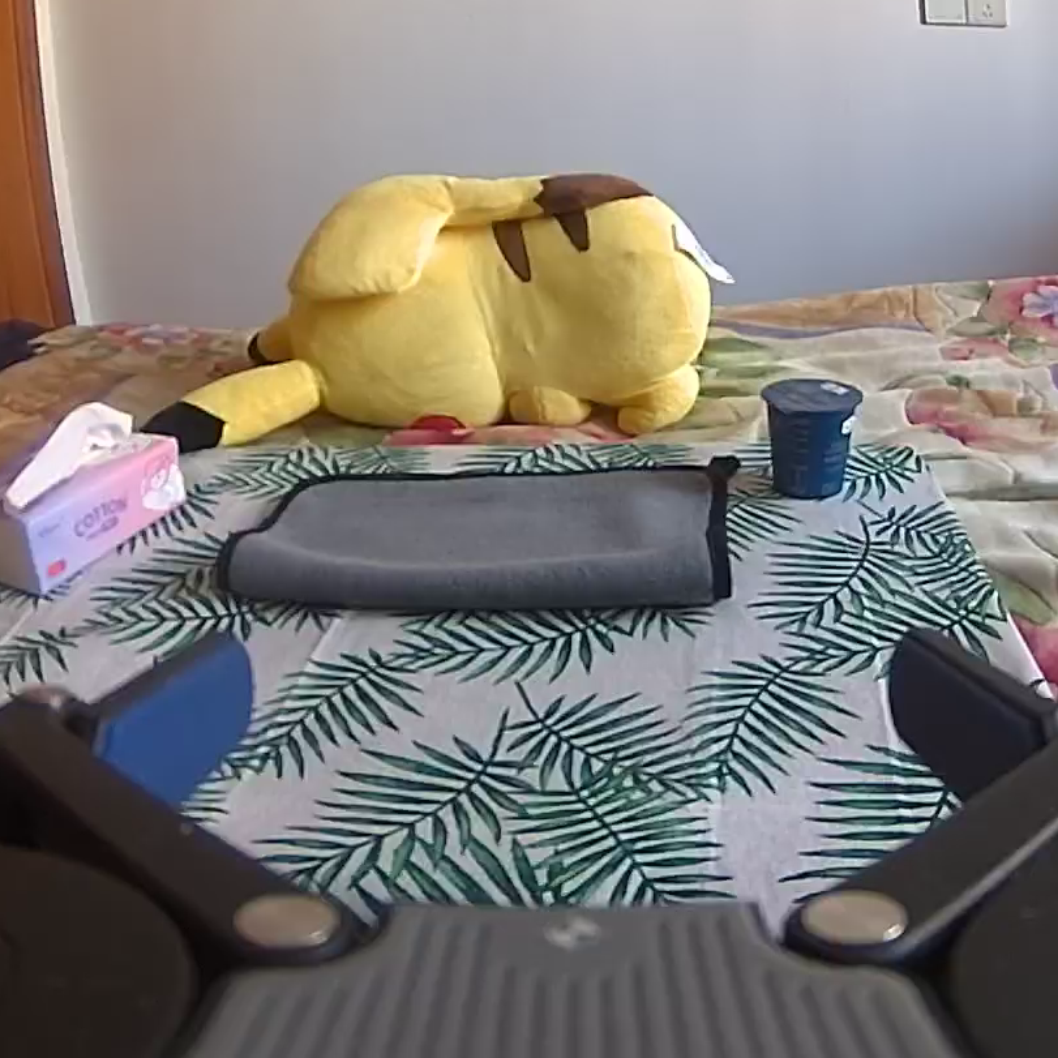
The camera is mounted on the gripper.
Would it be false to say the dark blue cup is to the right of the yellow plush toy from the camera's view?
No
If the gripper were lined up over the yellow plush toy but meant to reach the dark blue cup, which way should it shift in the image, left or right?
Right
